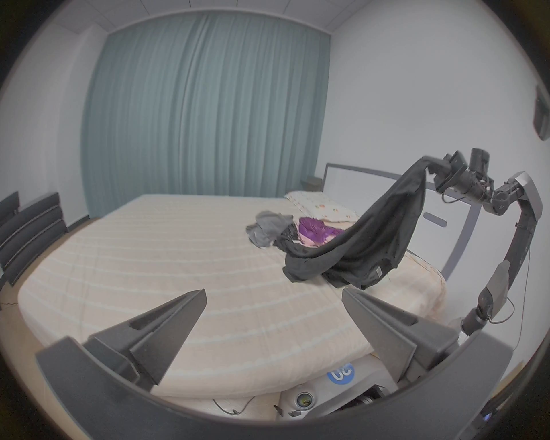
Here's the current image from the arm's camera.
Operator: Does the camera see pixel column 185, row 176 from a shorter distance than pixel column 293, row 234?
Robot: No
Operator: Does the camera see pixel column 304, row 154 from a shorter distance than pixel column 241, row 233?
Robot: No
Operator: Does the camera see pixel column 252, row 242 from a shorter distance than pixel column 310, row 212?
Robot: Yes
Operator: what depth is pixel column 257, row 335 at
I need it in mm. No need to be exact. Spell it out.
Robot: Two hundred ninety-nine millimetres
